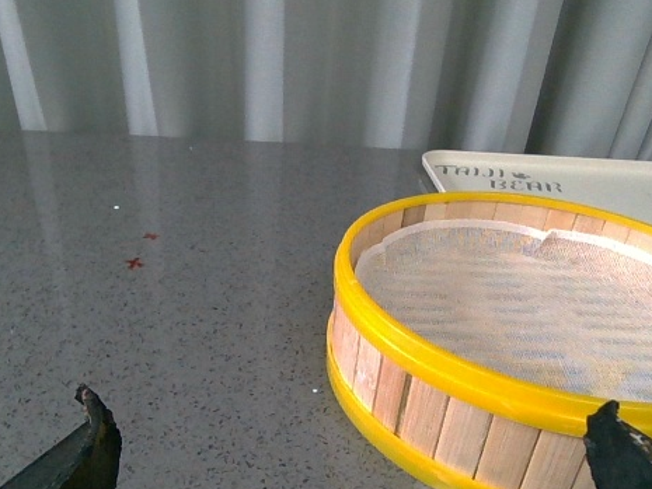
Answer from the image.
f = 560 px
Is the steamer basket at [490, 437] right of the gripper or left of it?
right
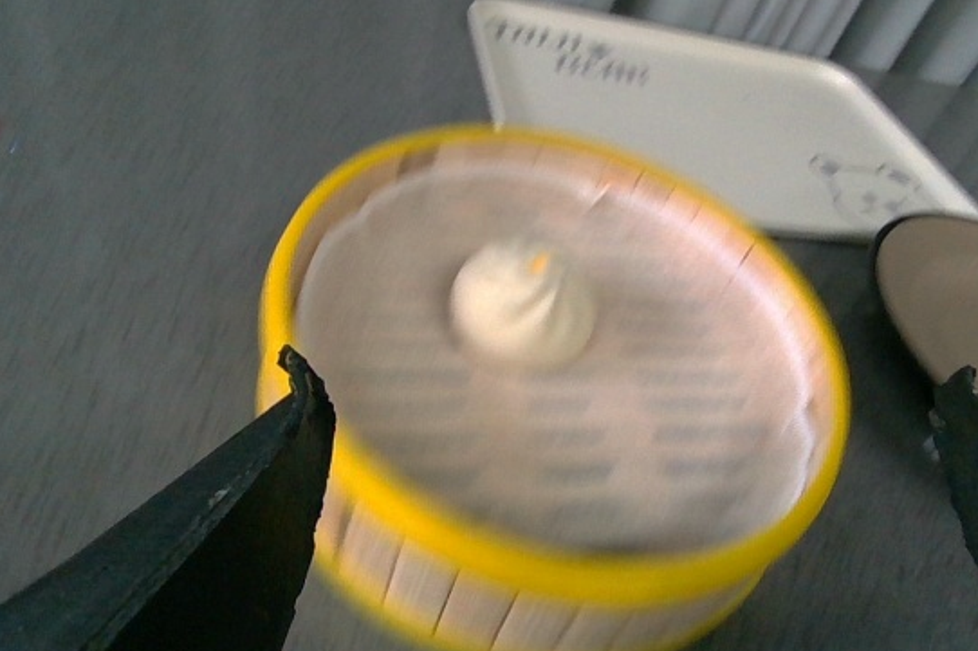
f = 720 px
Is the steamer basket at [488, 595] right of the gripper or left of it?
left
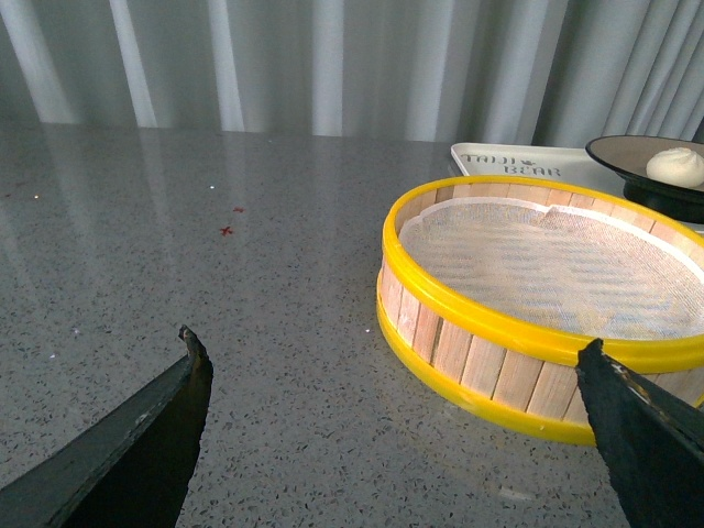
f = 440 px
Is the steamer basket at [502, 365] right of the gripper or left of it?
right
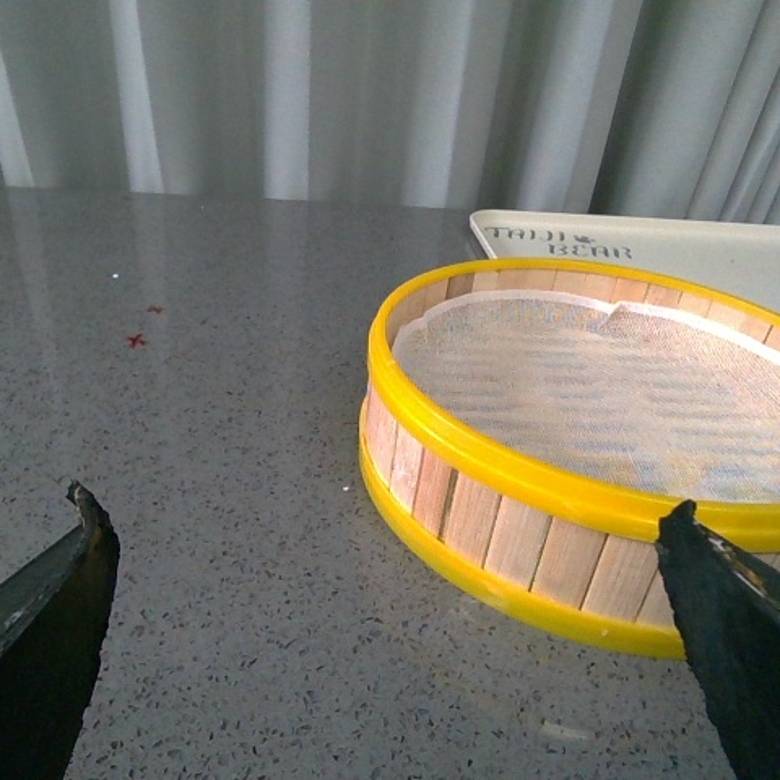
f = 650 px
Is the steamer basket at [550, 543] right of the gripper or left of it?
right
